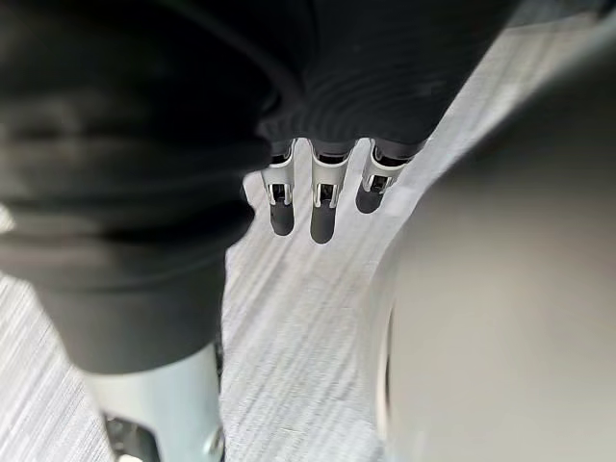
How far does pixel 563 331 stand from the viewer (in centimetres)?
11.6

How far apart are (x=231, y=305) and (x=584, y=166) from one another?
2.460ft

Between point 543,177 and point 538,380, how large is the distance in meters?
0.089

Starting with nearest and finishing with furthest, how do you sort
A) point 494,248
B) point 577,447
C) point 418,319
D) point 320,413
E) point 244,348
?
point 577,447 < point 494,248 < point 418,319 < point 320,413 < point 244,348

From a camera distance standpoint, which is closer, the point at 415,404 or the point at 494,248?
the point at 494,248

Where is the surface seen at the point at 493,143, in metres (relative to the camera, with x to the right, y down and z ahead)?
(0.115, -0.059, 0.174)

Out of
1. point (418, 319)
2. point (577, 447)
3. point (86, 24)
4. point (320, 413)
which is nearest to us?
point (86, 24)

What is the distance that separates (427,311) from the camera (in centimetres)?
16.5

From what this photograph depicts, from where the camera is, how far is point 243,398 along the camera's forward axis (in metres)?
0.682

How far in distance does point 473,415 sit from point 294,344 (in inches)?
21.74

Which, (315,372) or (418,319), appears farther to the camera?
(315,372)

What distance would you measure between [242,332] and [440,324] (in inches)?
25.49

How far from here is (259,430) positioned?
0.644 metres

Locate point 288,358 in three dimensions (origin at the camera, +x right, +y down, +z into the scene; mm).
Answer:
(-27, 263, 660)

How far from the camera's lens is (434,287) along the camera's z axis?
163 millimetres

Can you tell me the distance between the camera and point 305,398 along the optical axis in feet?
2.021

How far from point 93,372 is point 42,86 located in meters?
0.041

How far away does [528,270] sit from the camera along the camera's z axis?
0.422 feet

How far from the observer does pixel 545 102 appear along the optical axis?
160mm

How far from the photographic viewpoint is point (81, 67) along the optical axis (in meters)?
0.034

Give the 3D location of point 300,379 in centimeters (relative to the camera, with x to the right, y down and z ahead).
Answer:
(0.1, 29.8, 63.3)

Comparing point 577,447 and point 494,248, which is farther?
point 494,248

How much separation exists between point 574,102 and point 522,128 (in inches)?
0.98
